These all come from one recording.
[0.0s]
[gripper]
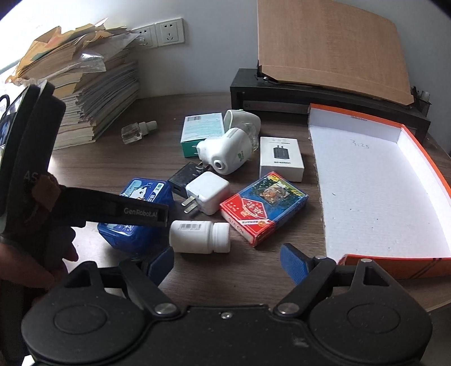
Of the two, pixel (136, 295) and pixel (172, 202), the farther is pixel (172, 202).
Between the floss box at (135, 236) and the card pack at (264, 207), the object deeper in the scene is the card pack.
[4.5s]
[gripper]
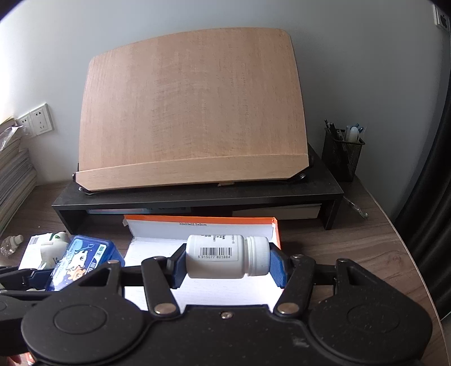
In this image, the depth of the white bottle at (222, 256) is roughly 12 centimetres.
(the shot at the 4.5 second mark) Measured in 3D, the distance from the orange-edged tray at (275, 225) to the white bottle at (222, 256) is 16 centimetres.
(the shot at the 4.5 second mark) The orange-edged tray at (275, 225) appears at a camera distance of 27 centimetres.
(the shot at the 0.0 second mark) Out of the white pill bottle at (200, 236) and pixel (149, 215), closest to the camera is pixel (149, 215).
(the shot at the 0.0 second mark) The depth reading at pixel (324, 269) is 8 centimetres.
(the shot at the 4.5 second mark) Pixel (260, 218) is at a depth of 28 centimetres.
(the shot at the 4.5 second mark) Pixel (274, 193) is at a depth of 28 centimetres.
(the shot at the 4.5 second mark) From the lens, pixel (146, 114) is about 30 centimetres away.
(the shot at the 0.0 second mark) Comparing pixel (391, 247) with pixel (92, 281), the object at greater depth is pixel (391, 247).
